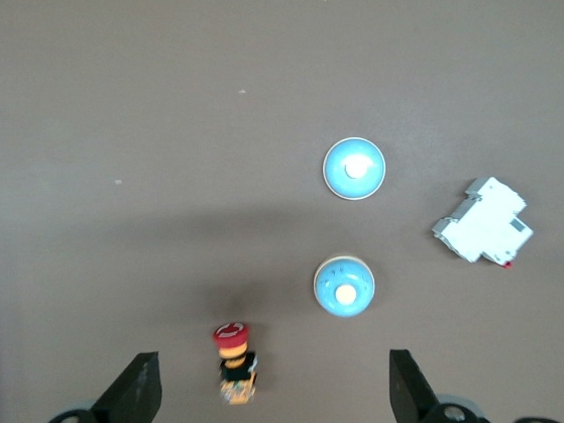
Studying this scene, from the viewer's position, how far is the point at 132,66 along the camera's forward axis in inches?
16.71

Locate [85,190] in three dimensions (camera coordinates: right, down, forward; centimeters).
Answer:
(-21.7, -2.3, 44.0)

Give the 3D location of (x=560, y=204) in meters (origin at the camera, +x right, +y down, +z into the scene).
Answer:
(0.288, -0.007, 0.387)

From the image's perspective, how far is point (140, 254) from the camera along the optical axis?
1.438ft

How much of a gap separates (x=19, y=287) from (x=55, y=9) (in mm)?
310

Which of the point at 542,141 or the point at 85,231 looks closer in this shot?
the point at 542,141

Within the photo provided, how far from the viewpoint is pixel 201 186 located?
1.397 feet

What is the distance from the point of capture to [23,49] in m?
0.436

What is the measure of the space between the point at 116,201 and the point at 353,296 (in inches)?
10.82

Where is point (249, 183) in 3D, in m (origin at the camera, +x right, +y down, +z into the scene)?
(-0.034, -0.030, 0.420)

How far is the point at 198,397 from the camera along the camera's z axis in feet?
1.453

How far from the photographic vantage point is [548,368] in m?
0.400

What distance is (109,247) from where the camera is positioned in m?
0.441

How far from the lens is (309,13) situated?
15.81 inches

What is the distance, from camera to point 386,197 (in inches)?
16.00

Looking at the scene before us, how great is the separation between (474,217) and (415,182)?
0.069 meters

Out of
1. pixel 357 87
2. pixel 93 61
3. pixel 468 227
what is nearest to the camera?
pixel 468 227

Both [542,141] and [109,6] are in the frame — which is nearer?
[542,141]

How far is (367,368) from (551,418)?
205mm

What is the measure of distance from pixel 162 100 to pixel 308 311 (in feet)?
0.905

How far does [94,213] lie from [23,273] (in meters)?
0.110

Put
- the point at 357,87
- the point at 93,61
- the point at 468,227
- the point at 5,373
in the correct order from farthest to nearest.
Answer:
1. the point at 5,373
2. the point at 93,61
3. the point at 357,87
4. the point at 468,227
